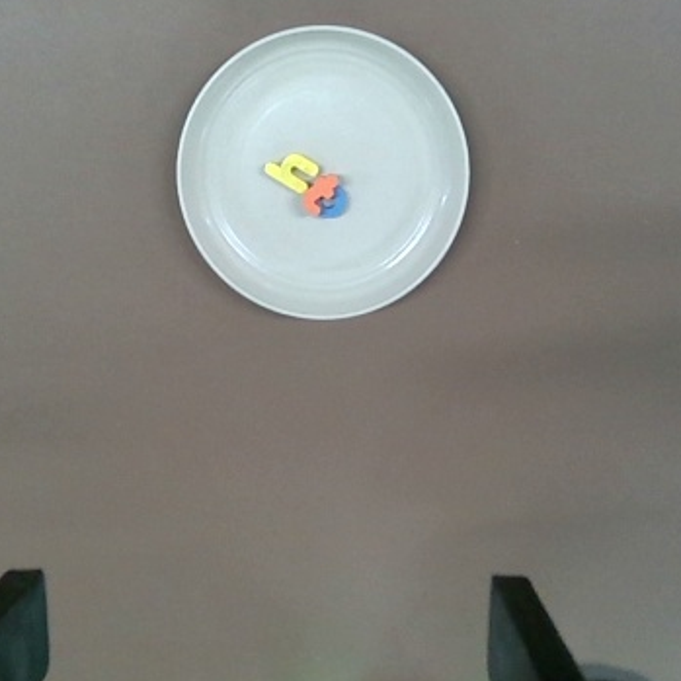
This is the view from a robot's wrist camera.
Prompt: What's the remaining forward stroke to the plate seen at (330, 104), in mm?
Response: 373 millimetres

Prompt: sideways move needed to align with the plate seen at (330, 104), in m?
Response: 0.018 metres to the right

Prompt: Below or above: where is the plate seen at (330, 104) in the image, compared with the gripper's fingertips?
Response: above

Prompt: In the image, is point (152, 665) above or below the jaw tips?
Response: below

